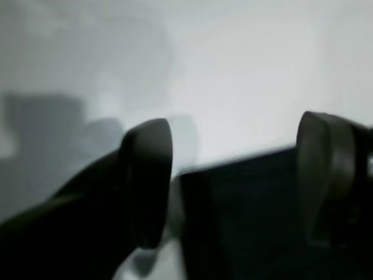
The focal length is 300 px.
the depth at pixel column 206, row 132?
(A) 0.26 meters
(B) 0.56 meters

A

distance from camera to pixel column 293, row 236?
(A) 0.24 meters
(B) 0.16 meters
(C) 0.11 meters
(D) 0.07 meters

A

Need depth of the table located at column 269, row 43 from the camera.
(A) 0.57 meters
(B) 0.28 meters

B

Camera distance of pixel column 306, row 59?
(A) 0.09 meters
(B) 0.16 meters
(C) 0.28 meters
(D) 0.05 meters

C

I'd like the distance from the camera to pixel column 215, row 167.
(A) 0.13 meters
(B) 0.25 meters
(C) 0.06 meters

B

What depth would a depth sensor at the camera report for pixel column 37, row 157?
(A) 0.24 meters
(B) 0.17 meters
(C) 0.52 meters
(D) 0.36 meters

A

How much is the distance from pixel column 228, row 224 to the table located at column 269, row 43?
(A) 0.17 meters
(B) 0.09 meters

A

